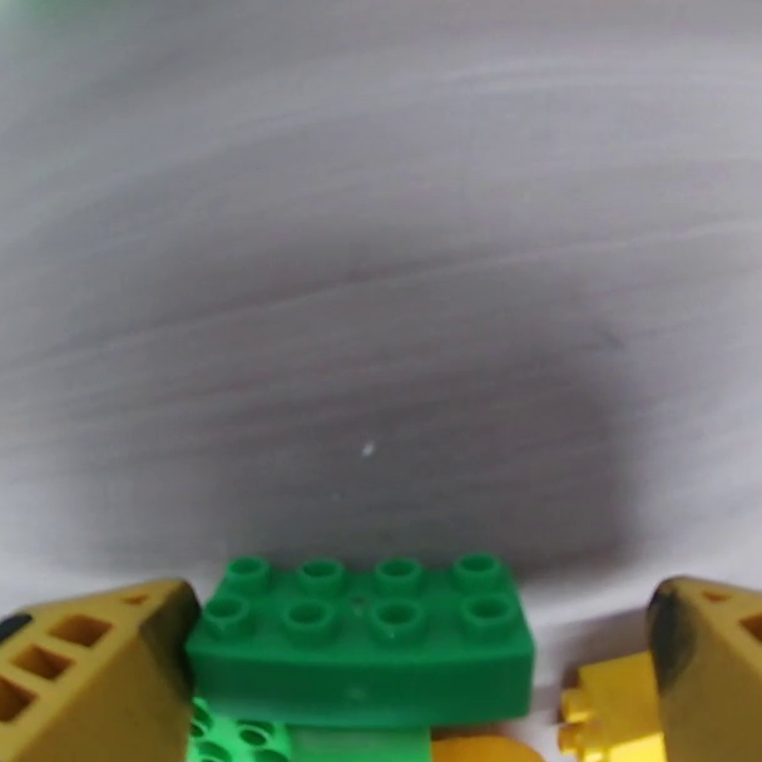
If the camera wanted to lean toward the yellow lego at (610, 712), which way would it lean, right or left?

right

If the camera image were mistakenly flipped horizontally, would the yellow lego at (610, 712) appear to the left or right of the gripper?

left

